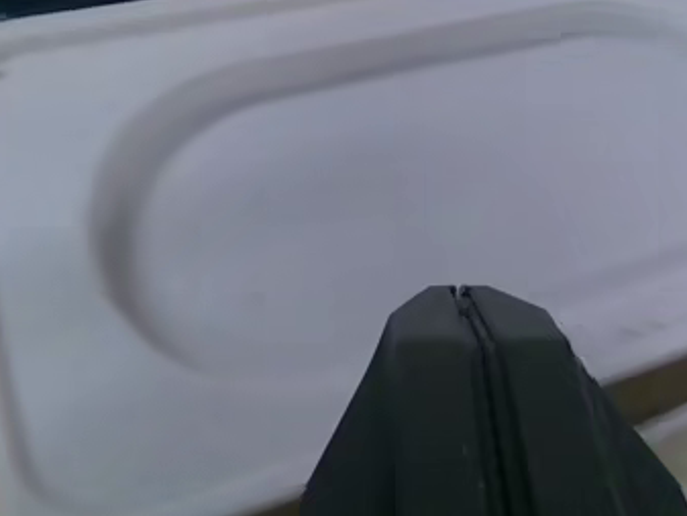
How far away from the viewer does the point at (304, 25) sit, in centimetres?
~15.2 centimetres.
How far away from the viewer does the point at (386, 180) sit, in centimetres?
~13.5 centimetres.
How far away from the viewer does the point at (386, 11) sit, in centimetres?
~15.4 centimetres.
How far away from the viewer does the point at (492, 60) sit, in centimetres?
~15.4 centimetres.
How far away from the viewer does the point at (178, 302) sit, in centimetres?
~12.0 centimetres.
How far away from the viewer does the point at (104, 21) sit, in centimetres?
~15.0 centimetres.
